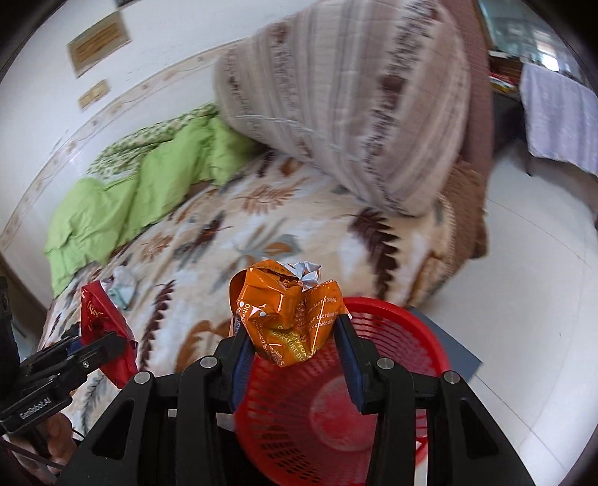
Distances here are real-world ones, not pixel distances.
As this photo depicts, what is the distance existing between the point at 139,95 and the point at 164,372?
3.743 feet

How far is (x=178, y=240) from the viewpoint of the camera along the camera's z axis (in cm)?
48.7

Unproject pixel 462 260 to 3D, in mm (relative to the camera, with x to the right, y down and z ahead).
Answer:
(357, 4, 394)

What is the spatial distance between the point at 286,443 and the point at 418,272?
0.992 ft

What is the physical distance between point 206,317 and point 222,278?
7.3 centimetres

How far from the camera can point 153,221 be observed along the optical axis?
0.69m

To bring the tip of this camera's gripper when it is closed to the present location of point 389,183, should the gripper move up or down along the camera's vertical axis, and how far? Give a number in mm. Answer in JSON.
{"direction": "up", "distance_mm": 127}

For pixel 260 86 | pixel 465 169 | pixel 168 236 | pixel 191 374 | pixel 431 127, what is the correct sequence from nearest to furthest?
1. pixel 191 374
2. pixel 431 127
3. pixel 465 169
4. pixel 260 86
5. pixel 168 236

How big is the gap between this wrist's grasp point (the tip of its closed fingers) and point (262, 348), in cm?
3.6

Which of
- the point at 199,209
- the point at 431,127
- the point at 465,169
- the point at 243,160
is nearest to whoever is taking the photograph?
the point at 431,127

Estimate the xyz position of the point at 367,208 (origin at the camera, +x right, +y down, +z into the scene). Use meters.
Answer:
(0.117, -0.079, 0.350)

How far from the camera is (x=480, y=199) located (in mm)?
342

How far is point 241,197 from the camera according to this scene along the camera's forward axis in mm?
554

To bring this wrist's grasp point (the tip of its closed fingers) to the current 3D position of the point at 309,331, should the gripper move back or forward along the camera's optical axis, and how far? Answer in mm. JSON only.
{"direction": "back", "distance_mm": 31}

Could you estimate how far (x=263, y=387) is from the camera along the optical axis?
22.4 centimetres

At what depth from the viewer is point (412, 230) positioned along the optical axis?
0.30 meters

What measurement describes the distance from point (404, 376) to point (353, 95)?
282mm

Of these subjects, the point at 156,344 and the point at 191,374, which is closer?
the point at 191,374

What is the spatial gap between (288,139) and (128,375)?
51.9 cm

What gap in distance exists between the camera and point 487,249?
373 millimetres

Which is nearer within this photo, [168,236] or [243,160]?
[168,236]

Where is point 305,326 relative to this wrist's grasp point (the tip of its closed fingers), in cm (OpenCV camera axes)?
(0.4, -0.5, -2.9)

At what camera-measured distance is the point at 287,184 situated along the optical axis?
0.53 m

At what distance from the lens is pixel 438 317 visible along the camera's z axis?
1.923 ft

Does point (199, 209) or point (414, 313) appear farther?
point (199, 209)

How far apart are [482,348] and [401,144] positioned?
2.045ft

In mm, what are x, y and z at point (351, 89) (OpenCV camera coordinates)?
(68, -204, 216)
